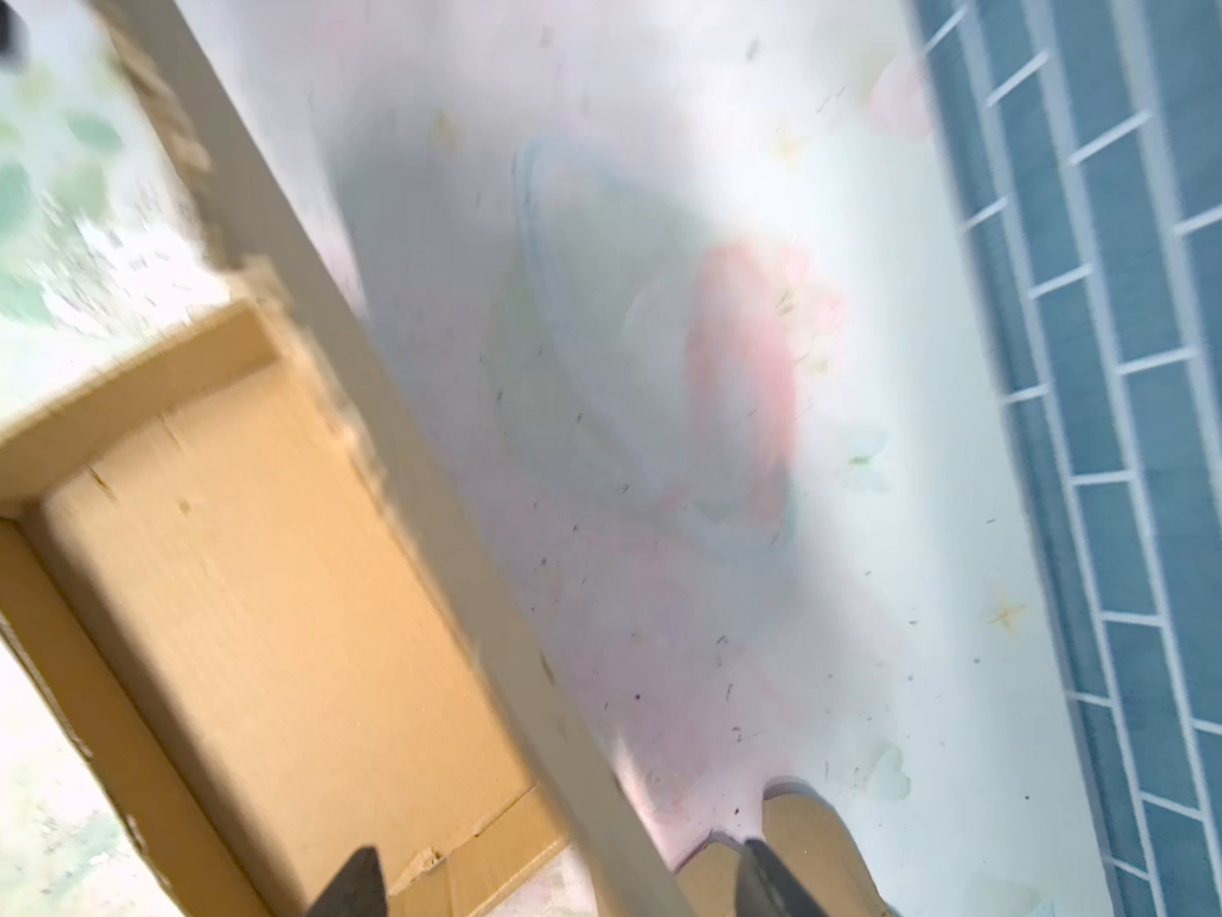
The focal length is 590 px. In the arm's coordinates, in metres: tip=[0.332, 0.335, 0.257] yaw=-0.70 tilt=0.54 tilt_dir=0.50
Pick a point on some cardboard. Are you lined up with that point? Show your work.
Cardboard: pixel (805, 831)
Spot straight below the gripper: (453, 649)
Gap right in the image: about 0.219 m
Gap up in the image: about -0.112 m
Image right, in the arm's axes = (cos(yaw), sin(yaw)) = (cos(-0.70), sin(-0.70)) = (0.765, -0.644)
Image up, in the arm's axes = (-sin(yaw), cos(yaw)) = (0.644, 0.765)
Move = gap right * image right + gap up * image up = 0.219 * (0.765, -0.644) + (-0.112) * (0.644, 0.765) = (0.095, -0.227) m
Target = tip + move = (0.332, 0.335) + (0.095, -0.227) = (0.427, 0.108) m
Distance to move = sqrt(0.095^2 + (-0.227)^2) = 0.246 m
Lined up (within 0.02 m)? 0.246 >= 0.02, so no
